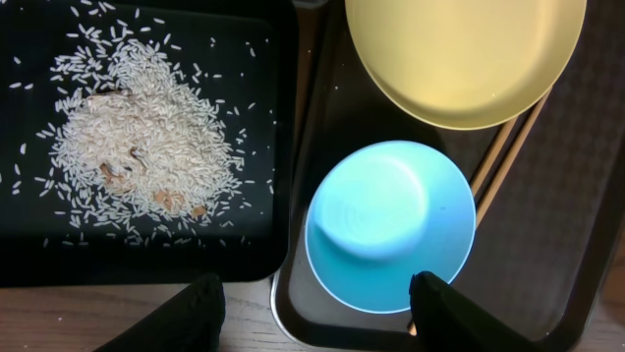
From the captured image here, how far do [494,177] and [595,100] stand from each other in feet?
0.368

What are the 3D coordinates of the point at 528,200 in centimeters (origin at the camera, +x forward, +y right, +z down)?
(27.8, 19.0, 2.1)

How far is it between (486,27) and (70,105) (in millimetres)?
306

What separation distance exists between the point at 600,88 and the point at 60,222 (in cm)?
44.2

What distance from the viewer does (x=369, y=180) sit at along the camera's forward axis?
9.89 inches

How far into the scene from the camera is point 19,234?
0.220 meters

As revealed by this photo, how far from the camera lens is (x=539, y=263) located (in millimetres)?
291

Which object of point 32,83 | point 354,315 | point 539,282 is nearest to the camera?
point 32,83

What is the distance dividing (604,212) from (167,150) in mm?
380

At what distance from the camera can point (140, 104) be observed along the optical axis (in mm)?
211

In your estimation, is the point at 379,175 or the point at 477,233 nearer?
the point at 379,175

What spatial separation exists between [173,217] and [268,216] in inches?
2.73

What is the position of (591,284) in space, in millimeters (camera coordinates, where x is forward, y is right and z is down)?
(295, 263, 102)

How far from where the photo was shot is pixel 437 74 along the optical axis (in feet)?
0.805

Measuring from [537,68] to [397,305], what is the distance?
0.215 metres

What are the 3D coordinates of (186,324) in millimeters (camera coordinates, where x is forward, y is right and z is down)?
(72, -29, 34)

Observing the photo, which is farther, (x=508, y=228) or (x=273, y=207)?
(x=508, y=228)

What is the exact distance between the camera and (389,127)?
248 mm

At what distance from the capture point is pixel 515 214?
278 millimetres

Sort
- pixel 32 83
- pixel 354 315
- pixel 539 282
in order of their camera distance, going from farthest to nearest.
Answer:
pixel 539 282 → pixel 354 315 → pixel 32 83

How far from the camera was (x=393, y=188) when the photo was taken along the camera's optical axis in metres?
0.255

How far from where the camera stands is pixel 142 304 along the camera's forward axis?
0.244 m

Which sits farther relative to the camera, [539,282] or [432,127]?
[539,282]
